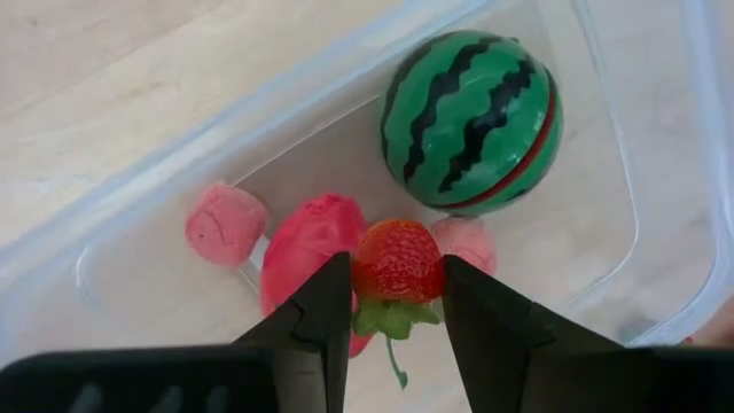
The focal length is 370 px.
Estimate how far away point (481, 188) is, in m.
0.11
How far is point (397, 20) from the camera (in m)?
0.15
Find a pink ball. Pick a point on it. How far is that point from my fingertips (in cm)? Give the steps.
Where the fingertips would meet: pixel (404, 274), depth ≈ 11.0 cm
Pink ball: pixel (227, 217), depth ≈ 13.4 cm
Forward = object depth - fingertip depth = 13.4 - 11.0 = 2.4 cm
Right of the fingertips ≈ -6.2 cm
Down from the fingertips ≈ -1.6 cm
Straight-line distance = √(forward² + right² + down²) = √(2.4² + (-6.2)² + (-1.6)²) = 6.8 cm
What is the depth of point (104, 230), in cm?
14.8
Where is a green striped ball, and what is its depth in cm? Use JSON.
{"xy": [473, 115], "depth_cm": 10.4}
